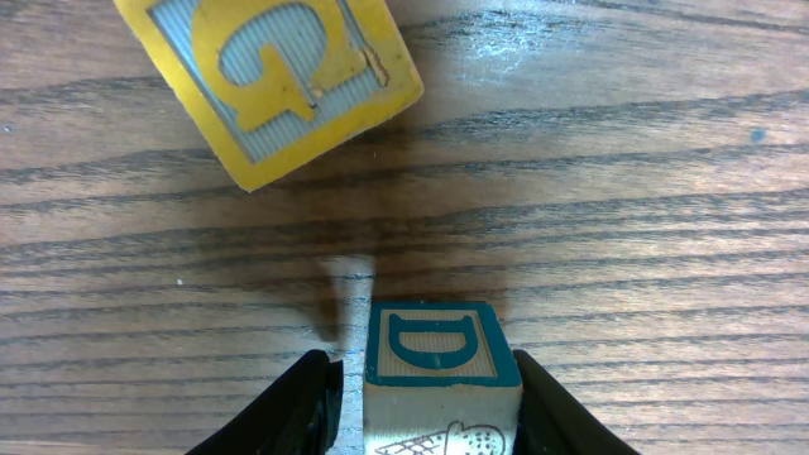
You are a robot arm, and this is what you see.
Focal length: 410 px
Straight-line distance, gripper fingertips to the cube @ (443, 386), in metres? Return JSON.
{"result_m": 0.024}
